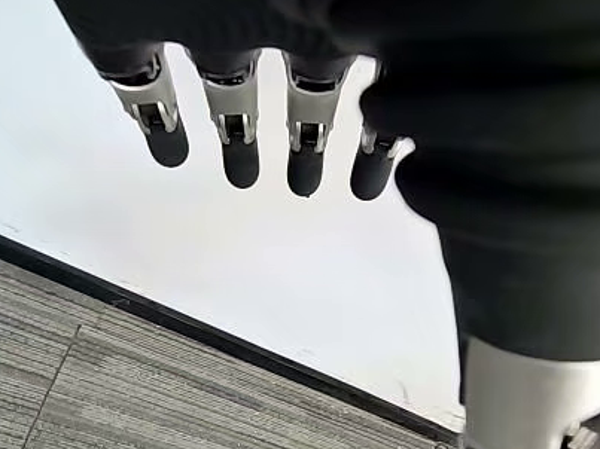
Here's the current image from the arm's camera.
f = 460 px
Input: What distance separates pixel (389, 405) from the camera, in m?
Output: ~0.686 metres
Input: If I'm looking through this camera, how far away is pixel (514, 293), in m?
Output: ~0.065 metres
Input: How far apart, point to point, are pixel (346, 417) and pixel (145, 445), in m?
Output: ~0.286 metres
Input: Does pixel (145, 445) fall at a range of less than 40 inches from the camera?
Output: Yep
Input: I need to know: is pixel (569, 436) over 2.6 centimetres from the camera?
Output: Yep
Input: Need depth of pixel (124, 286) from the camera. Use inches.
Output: ~18.7 inches
